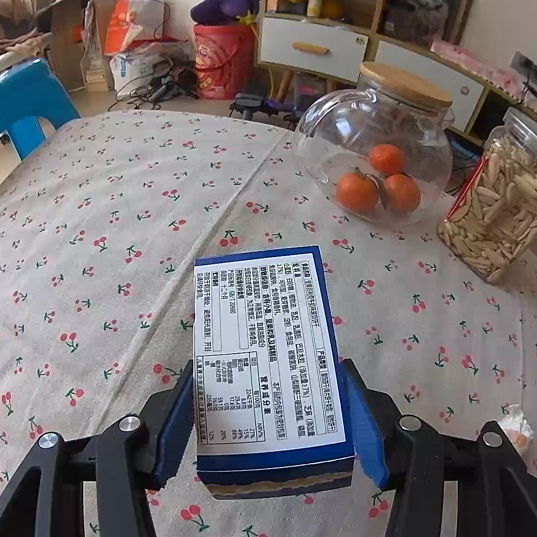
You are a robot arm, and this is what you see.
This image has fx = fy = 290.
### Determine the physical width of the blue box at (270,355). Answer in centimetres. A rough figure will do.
5 cm

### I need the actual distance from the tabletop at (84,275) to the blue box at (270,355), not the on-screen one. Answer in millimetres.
My estimate is 177 mm.

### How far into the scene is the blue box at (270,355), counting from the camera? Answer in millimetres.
Looks like 106 mm.

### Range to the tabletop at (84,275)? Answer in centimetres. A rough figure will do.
Its depth is about 20 cm.

